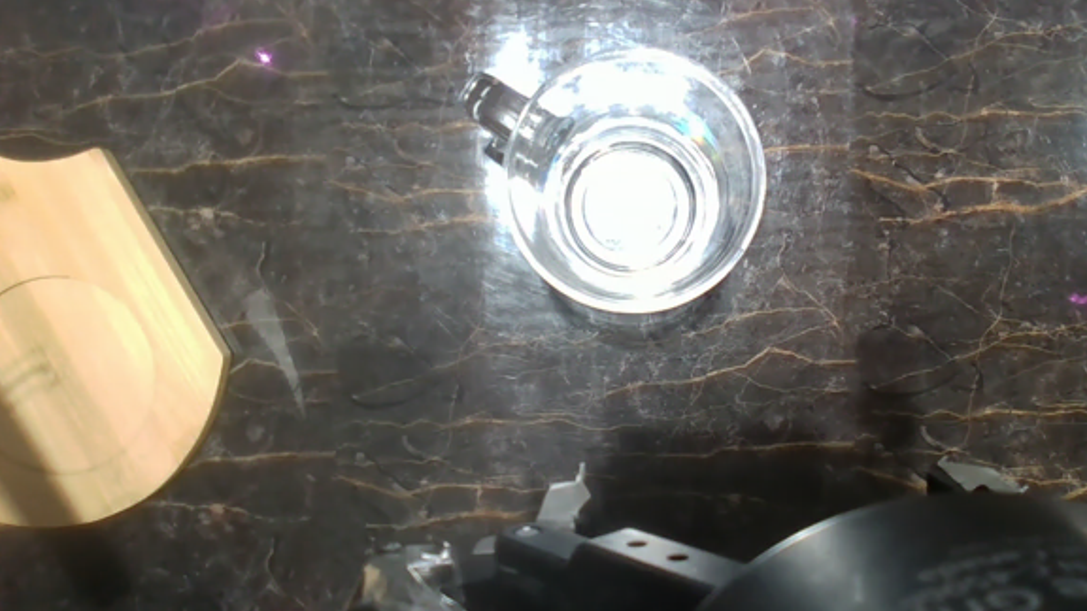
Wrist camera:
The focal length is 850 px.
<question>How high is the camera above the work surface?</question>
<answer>The camera is at 16.7 inches.</answer>
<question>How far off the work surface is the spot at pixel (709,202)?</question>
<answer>It's 0.0 inches up.</answer>
